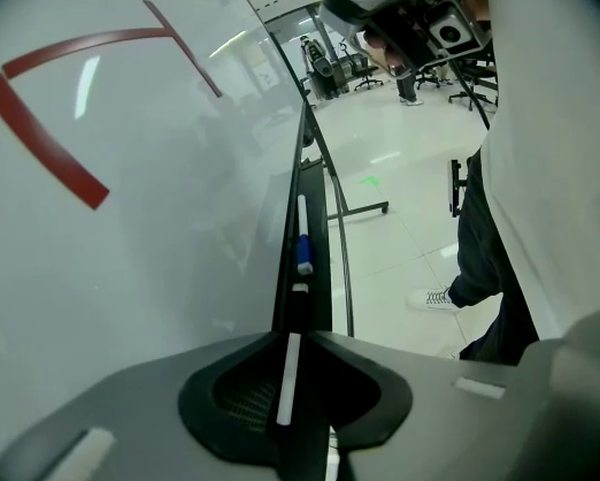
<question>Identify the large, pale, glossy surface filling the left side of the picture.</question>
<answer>It is a whiteboard with red lines on it.</answer>
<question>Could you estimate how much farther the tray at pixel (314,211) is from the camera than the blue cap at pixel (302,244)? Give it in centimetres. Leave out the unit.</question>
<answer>3.3</answer>
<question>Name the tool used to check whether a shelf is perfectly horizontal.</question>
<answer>A spirit level</answer>
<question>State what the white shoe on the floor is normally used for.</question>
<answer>Protecting the foot while walking</answer>
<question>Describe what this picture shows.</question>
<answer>A gripper is at a whiteboard's marker tray in a bright room, with a person standing on the right and office chairs in the background.</answer>
